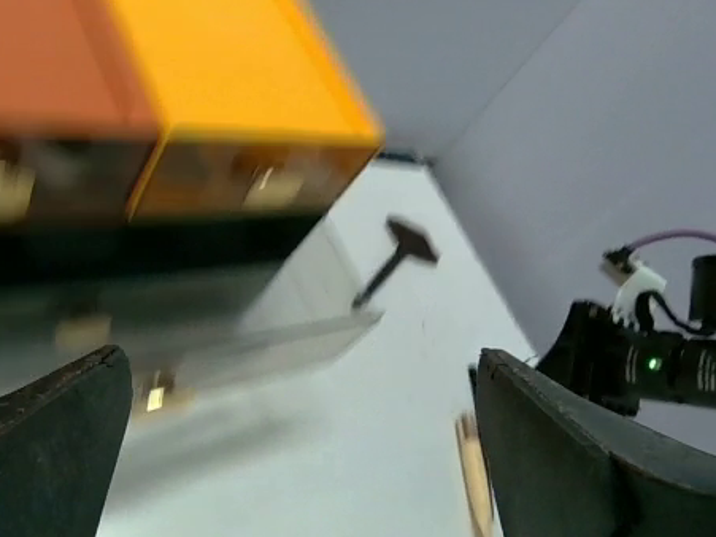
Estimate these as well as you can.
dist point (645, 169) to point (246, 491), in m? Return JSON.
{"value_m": 0.59}

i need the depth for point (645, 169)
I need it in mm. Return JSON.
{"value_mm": 756}

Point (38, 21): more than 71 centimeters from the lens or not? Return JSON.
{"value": false}

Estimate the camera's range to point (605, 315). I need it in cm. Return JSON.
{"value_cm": 55}

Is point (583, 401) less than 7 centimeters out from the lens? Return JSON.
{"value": false}

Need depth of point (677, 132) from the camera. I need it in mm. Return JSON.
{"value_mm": 731}

